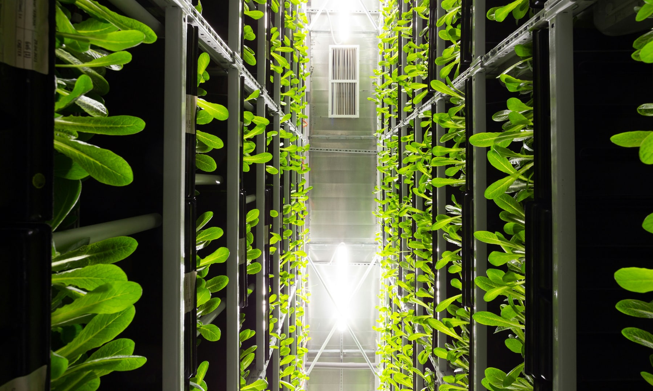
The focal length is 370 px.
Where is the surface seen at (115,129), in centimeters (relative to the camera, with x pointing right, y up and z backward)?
(-39, 12, -68)

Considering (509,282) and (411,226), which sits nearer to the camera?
(509,282)

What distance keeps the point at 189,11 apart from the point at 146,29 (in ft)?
1.35

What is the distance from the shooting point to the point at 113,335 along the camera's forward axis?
68 cm

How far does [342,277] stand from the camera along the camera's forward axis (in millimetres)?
5693

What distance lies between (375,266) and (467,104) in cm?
436

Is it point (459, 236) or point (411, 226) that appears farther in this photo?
point (411, 226)

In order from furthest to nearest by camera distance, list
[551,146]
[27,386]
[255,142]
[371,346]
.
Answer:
[371,346] > [255,142] > [551,146] > [27,386]

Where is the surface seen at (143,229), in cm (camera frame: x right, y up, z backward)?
(-50, -9, -101)

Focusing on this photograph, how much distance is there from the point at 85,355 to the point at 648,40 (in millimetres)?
1364

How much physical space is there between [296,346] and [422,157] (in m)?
2.54

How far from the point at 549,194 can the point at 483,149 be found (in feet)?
1.78

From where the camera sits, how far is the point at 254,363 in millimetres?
2385

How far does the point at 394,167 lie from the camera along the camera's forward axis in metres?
3.68

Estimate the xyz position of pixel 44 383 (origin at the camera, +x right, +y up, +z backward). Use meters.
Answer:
(-0.40, -0.27, -0.54)

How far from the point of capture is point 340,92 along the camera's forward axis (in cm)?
567

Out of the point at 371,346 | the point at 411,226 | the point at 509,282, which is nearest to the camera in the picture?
the point at 509,282

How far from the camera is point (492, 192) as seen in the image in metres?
1.09

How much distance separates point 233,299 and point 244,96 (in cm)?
95

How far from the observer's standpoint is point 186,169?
1.13m

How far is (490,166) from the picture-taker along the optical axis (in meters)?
1.51

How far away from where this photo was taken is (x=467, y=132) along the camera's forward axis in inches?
61.1

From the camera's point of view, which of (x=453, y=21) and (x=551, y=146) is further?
(x=453, y=21)
